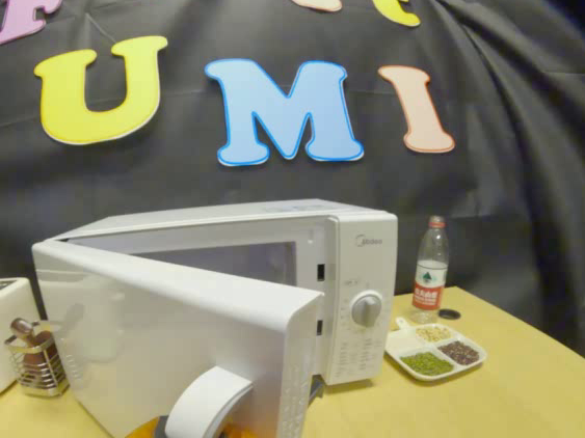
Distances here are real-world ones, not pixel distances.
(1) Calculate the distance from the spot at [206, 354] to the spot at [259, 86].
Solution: about 750 millimeters
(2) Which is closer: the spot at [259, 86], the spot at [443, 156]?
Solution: the spot at [259, 86]
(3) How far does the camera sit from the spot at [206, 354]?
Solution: about 132 millimeters
